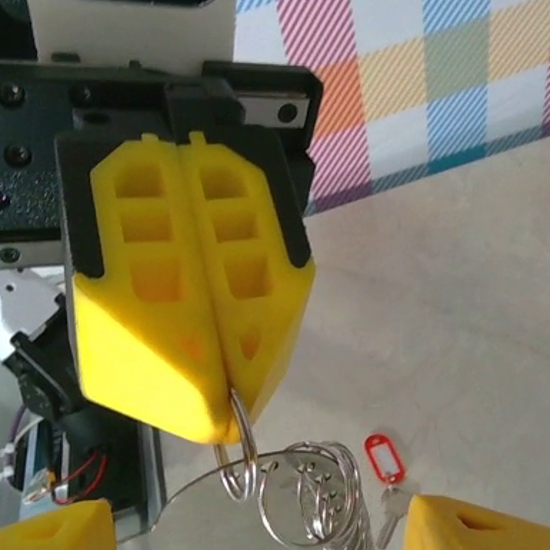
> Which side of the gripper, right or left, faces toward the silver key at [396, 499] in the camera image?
Right.
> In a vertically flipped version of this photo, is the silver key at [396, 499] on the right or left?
Right.
